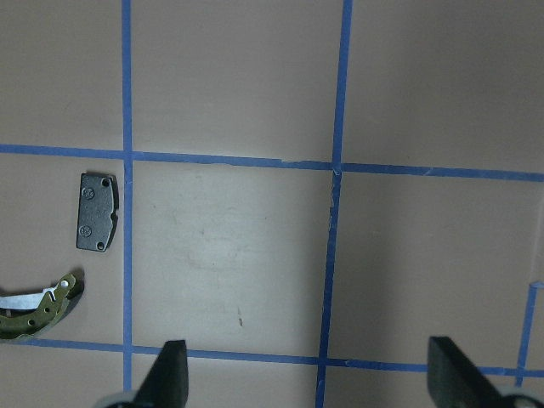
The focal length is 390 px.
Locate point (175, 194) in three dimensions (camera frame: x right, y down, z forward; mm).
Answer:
(-114, -13, 457)

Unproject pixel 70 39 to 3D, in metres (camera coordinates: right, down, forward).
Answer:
(-0.226, -0.184, 0.435)

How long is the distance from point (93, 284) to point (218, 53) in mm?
308

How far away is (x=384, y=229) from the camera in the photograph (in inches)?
17.97

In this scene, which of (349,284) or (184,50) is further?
(349,284)

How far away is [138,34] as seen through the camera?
432 mm

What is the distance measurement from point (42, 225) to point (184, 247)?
170mm

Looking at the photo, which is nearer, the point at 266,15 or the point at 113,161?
the point at 266,15

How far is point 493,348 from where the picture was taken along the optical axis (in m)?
0.475

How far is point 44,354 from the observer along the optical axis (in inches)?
19.29

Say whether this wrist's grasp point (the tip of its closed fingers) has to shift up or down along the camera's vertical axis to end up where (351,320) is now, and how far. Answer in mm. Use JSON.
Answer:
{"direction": "down", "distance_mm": 81}

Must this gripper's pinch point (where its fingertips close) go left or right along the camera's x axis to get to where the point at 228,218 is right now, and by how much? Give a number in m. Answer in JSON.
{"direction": "left", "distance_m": 0.066}

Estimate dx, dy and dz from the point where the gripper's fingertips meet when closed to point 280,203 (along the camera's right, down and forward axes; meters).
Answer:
(-0.006, -0.060, 0.295)

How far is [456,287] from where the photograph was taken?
465 millimetres

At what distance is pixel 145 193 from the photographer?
0.458 meters

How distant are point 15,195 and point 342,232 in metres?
0.386

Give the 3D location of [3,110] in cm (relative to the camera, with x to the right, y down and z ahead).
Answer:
(-30.9, -10.9, 44.8)

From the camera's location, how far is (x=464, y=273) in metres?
0.462

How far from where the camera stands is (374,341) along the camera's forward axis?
1.565ft

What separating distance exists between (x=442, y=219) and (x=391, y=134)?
115 millimetres

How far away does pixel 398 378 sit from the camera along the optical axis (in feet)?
1.586

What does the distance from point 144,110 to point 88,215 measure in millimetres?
137

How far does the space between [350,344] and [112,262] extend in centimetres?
30.3

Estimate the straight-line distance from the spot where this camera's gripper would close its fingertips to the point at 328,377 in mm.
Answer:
364
